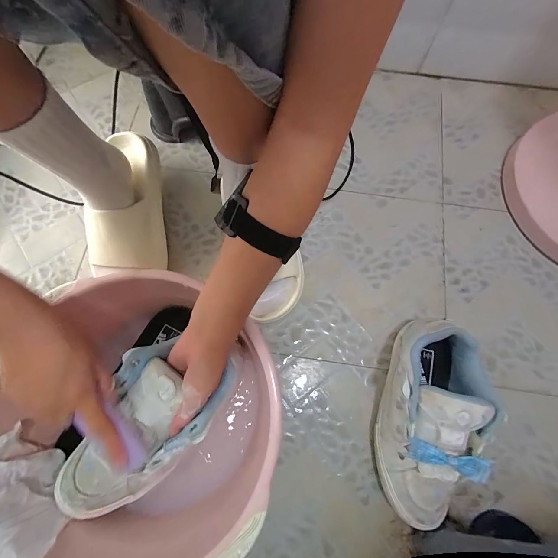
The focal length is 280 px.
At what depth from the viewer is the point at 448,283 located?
469mm

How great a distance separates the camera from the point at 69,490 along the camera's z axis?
0.977ft

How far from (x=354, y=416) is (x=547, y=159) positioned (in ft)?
1.940

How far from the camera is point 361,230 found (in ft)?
1.624

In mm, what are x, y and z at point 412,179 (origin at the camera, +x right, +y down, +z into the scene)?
(252, -187, 528)

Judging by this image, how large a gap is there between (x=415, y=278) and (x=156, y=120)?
544 millimetres

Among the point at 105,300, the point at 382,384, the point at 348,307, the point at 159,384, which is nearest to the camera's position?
the point at 159,384

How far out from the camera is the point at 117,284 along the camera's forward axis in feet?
1.147

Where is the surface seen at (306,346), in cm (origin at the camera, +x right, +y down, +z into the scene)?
(4.3, 10.4, 43.2)

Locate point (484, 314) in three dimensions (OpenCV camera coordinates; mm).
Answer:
(327, 57, 447)

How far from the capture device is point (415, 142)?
0.532 meters

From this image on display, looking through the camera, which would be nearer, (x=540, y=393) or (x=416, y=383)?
(x=416, y=383)

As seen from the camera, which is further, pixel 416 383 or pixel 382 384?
pixel 382 384

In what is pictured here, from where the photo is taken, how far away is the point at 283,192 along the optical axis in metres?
0.211

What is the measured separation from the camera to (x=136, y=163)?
0.446 metres

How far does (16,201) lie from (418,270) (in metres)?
0.718

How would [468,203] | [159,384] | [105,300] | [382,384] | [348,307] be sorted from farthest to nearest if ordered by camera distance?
[468,203], [348,307], [382,384], [105,300], [159,384]

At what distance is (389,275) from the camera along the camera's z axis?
465 millimetres

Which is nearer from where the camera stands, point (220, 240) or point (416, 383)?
point (416, 383)

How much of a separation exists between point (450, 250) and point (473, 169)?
0.178 m

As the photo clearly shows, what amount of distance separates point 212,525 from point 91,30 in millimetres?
428

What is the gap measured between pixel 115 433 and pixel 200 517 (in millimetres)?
145

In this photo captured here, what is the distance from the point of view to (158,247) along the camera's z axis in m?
0.436
